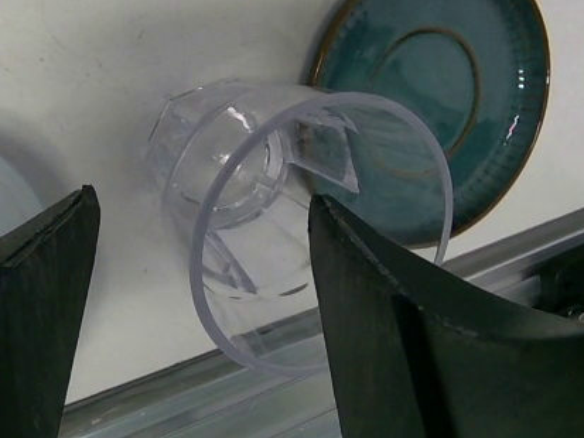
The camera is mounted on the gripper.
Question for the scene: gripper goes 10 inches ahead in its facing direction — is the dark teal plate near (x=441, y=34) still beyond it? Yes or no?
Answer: no
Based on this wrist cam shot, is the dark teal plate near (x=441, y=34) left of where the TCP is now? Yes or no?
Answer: no
